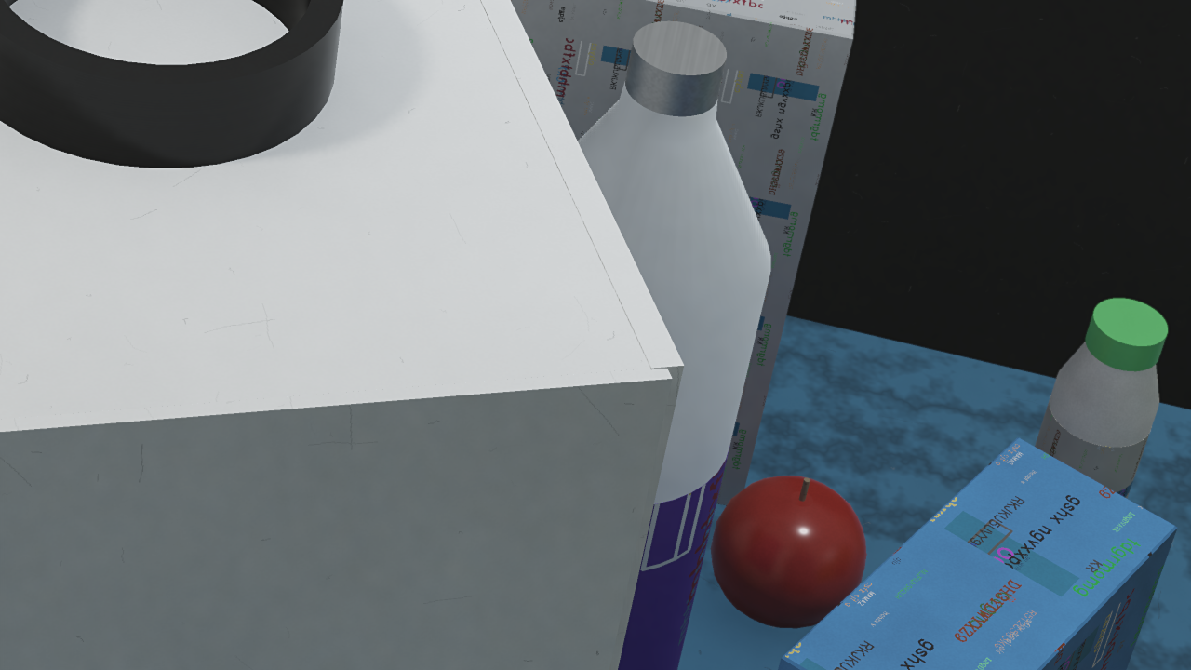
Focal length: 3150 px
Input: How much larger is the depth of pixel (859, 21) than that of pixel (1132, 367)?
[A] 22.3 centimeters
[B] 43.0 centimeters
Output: [B]
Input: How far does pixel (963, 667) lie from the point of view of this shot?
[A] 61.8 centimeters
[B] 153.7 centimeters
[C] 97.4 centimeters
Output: [C]
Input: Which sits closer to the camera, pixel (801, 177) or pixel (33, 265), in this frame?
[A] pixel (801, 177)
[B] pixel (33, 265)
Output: [B]
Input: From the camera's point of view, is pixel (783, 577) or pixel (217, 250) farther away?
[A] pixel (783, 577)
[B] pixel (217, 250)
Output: [A]
